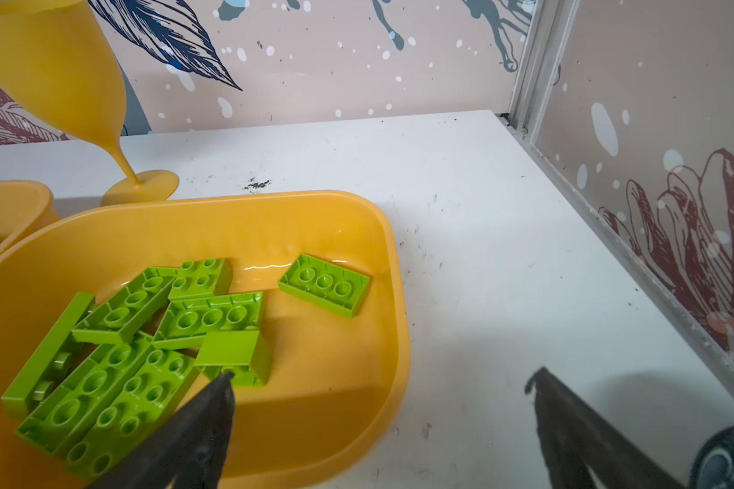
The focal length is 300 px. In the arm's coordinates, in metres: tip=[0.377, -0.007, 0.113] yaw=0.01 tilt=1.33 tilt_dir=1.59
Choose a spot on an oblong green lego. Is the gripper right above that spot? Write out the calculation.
Oblong green lego: at (224, 313)
Going straight down, the gripper lands at: (383, 429)
Gap right in the picture ≈ -0.112 m
Gap up in the picture ≈ 0.080 m
Picture right, in the arm's axes = (cos(yaw), sin(yaw)) = (cos(0.01), sin(0.01)) = (1.000, 0.010)
Picture up, in the arm's axes = (-sin(yaw), cos(yaw)) = (-0.010, 1.000)
Move = gap right · picture right + gap up · picture up = -0.112 · (1.000, 0.010) + 0.080 · (-0.010, 1.000) = (-0.113, 0.079) m
New position = tip + move = (0.377, -0.007) + (-0.113, 0.079) = (0.264, 0.072) m
Distance to move = √((-0.113)² + 0.079²) = 0.138 m
Lined up (within 0.02 m)? 0.138 ≥ 0.02, so no
